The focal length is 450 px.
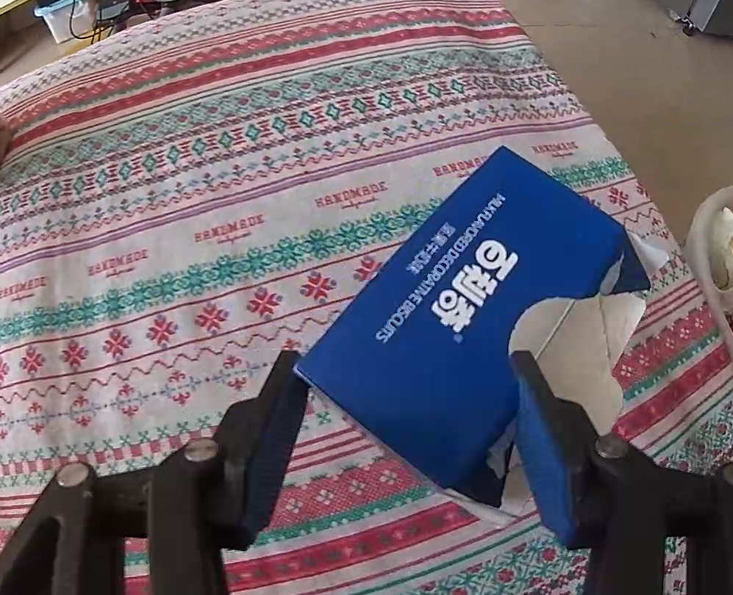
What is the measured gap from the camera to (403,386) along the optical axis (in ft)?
0.335

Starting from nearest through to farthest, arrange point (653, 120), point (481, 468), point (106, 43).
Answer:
point (481, 468) → point (106, 43) → point (653, 120)

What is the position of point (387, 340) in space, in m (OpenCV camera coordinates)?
(0.005, 0.010, 0.107)

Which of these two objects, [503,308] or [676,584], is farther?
[676,584]

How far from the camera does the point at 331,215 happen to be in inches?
9.63

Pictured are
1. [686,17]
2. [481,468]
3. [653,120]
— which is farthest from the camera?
[686,17]

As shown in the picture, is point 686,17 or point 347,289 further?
point 686,17

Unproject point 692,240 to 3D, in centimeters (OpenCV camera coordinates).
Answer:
(22.9, -3.5, 25.7)

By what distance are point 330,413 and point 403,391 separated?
10.9 centimetres

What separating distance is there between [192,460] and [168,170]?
0.230 metres

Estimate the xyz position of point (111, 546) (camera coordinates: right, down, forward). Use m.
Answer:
(-0.047, 0.047, 0.064)

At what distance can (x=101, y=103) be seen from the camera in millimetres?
280

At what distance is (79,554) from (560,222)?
13.0 centimetres

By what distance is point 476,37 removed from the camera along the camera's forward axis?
1.053 ft

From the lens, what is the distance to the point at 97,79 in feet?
0.949

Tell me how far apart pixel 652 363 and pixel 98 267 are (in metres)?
0.314

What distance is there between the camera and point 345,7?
32.4 cm

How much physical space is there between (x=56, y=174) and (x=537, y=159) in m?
0.325

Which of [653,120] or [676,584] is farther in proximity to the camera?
[653,120]

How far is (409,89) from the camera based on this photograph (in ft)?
0.933

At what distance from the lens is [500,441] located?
0.101m

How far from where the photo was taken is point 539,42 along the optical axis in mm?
809

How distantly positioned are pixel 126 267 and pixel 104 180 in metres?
0.072
